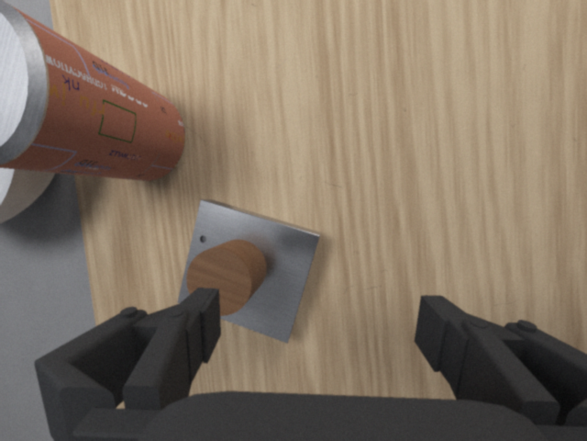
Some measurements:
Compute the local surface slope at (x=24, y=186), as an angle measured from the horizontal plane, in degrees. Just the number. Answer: 74
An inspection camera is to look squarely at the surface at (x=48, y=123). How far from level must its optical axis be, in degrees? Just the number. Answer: 0
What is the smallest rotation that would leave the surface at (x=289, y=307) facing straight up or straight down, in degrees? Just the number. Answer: 0
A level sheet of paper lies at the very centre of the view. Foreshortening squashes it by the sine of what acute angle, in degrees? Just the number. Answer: 79
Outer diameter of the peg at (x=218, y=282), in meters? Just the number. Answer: 0.04
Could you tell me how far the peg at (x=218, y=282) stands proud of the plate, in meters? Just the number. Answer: 0.04
